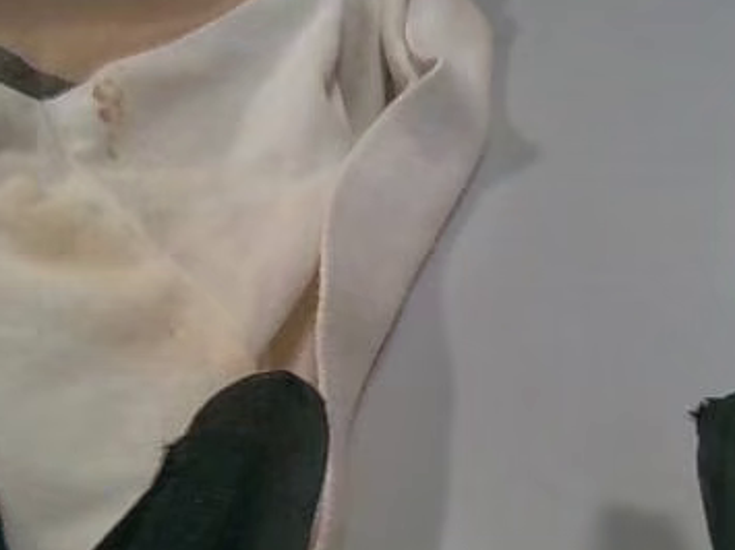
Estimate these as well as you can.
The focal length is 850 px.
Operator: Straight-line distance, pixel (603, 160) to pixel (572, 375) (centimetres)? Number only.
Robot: 6.8
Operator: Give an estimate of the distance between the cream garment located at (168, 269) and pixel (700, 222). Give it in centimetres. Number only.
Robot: 11.2
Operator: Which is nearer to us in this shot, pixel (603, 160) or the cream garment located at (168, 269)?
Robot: cream garment located at (168, 269)
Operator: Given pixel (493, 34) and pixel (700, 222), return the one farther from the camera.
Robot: pixel (493, 34)
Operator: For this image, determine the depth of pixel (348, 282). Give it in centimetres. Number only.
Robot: 18.1
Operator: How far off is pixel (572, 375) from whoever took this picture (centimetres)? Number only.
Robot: 16.3
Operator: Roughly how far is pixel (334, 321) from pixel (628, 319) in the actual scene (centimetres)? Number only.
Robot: 6.0
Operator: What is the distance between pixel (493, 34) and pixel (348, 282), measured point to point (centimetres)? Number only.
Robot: 13.0
